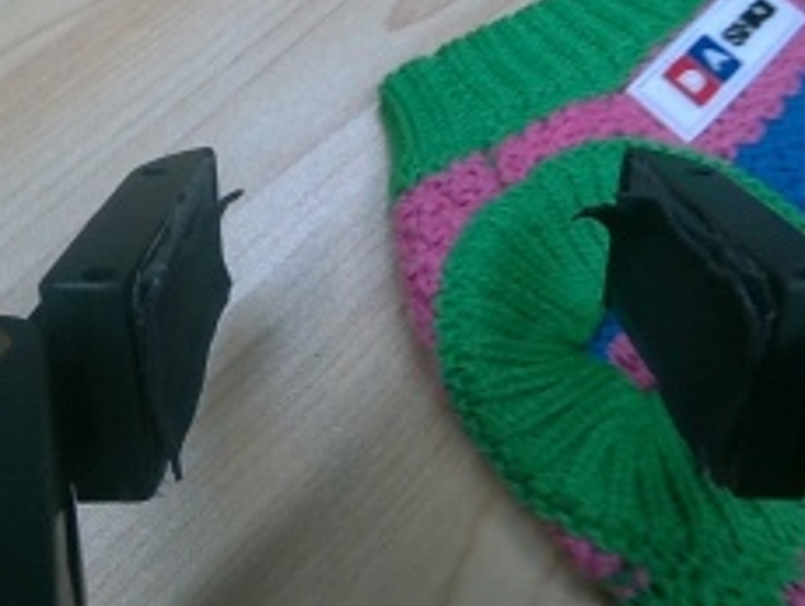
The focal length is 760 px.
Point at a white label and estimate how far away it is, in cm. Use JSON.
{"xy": [726, 47], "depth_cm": 13.8}
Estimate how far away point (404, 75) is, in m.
0.136
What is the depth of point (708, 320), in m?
0.077
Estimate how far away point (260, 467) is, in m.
0.109
